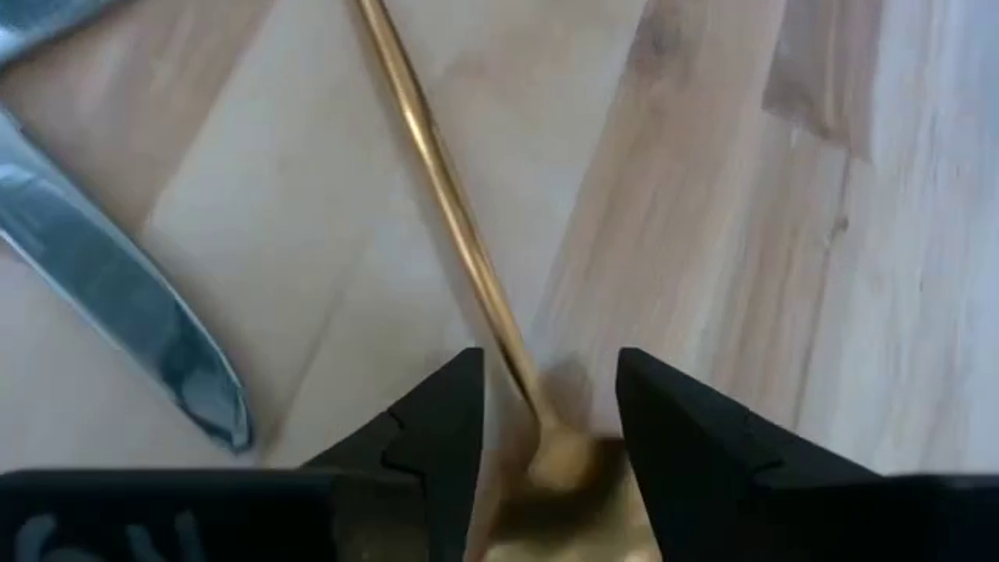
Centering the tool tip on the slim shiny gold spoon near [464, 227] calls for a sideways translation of 2 cm to the left.
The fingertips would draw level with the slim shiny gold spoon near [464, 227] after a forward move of 2 cm.
